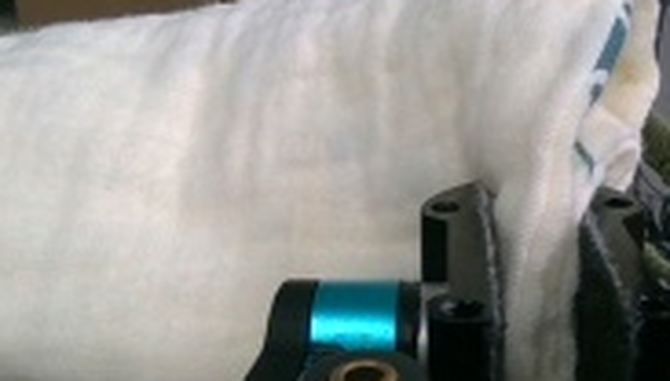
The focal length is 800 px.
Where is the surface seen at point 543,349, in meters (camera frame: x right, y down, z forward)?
(0.025, 0.019, 0.094)

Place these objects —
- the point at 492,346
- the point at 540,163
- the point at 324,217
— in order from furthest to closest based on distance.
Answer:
the point at 324,217 → the point at 540,163 → the point at 492,346

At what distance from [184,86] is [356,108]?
0.036m

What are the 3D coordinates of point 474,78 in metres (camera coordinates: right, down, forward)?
(0.019, -0.015, 0.109)

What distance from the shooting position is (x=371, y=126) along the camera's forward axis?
0.121 meters

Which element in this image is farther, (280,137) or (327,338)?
(280,137)

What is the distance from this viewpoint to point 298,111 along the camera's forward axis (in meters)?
0.128

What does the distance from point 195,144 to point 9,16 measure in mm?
1760

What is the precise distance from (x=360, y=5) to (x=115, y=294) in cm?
6.0

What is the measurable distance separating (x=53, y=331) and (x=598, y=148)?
88 millimetres

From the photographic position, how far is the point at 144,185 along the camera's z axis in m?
0.135

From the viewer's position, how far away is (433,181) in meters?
0.117

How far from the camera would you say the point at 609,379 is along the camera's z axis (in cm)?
8.0

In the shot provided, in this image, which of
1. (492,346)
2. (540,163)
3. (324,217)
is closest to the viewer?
(492,346)

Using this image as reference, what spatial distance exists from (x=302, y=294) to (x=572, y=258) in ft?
0.110

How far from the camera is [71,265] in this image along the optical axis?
0.432ft

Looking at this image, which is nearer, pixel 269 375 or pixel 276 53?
pixel 269 375

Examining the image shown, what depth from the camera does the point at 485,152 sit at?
0.105 metres

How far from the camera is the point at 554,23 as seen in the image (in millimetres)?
104

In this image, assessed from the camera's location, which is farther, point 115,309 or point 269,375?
point 115,309

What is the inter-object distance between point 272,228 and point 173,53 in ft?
0.137

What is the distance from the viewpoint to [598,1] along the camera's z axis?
4.15 inches

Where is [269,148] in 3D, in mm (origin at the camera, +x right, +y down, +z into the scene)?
(-10, -7, 129)
